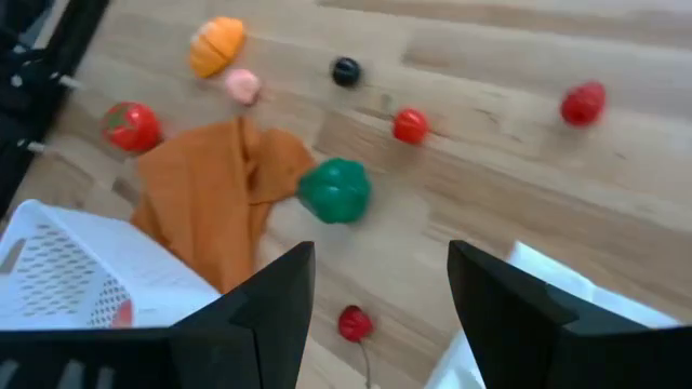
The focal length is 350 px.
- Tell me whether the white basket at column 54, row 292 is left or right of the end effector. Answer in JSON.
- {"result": "left"}
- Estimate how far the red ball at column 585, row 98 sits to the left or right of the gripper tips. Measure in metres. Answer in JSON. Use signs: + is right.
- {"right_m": 0.124}
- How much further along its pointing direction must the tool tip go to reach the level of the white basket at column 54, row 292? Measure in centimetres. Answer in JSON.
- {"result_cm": 18.8}
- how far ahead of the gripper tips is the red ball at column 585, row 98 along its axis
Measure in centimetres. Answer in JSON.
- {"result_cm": 11.3}
